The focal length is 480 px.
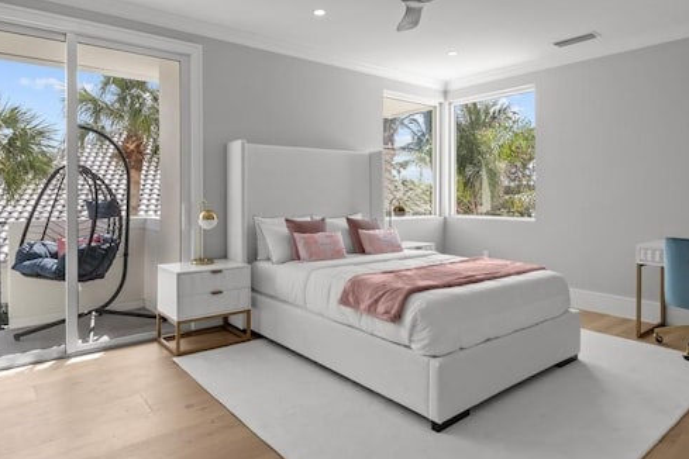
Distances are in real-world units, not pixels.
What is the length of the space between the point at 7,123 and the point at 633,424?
4306 millimetres

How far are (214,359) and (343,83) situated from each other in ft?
10.5

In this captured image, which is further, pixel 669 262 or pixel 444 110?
pixel 444 110

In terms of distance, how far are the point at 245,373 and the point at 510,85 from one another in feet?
14.3

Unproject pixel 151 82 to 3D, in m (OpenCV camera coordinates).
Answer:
(-1.63, -1.24, 3.92)

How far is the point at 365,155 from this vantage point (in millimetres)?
5158

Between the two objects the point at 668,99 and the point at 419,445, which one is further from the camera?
the point at 668,99

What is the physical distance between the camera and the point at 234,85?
4.30 m

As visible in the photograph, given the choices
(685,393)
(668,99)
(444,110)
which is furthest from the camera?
(444,110)

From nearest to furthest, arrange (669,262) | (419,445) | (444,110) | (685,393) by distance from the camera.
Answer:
1. (419,445)
2. (685,393)
3. (669,262)
4. (444,110)

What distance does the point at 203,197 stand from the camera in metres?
4.16

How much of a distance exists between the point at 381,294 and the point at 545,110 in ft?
11.6

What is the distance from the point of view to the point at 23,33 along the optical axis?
3.27m

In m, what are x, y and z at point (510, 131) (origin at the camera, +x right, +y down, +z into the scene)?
(2.00, -1.18, 5.75)

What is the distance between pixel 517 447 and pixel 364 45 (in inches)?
148

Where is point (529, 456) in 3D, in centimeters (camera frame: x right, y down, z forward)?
(85, 104, 226)

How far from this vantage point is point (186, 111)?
404 centimetres

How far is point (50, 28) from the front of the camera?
3.34 m

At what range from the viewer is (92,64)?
363 centimetres

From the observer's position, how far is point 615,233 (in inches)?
187

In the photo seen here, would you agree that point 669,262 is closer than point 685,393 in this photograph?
No

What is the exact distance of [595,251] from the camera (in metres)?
4.92

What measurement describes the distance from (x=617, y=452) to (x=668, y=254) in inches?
76.0
